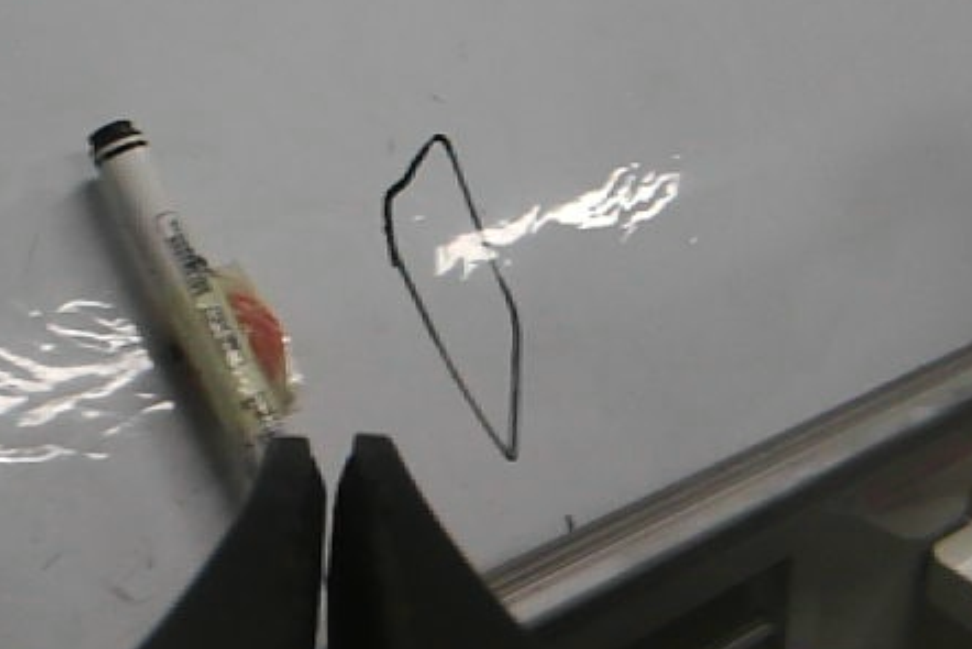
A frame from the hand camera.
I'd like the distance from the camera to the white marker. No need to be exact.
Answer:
284 millimetres
